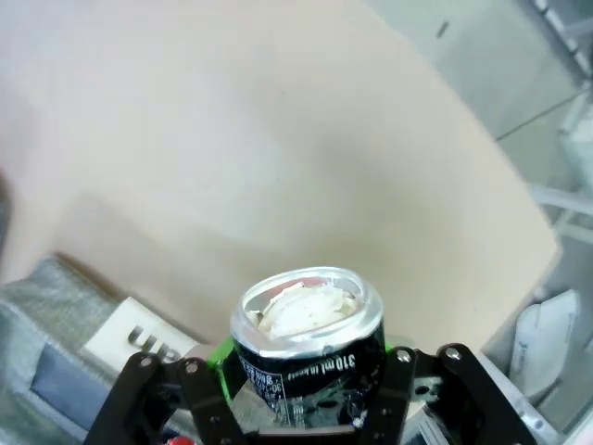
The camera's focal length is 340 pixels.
how far past pixel (153, 341) is pixel (549, 105), depth-wise
Measure in centimetres. Answer in JSON.

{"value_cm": 80.6}

What's the depth of pixel (266, 97) in this frame? Measure in centimetres. Answer in JSON.

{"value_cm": 23.8}

Judging from the image, how far is the black can at (309, 348) from pixel (196, 231)? Measure in centimetres. Answer in JSON.

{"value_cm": 18.0}

Estimate how far from the lens the black can at (309, 348) is. Measure in centimetres. Answer in JSON.

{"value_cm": 10.1}

Taking pixel (166, 164) as the closer one, how much farther is pixel (575, 341)? Measure in centimetres. Answer in JSON.

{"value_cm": 110.1}

If you stretched a string from pixel (14, 210) straight to pixel (266, 97), how long would it be? Measure in centimetres. Answer in JSON.

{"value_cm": 25.8}

Depth estimate for pixel (14, 210), please. Measure in centimetres. Answer in JSON.

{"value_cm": 23.9}

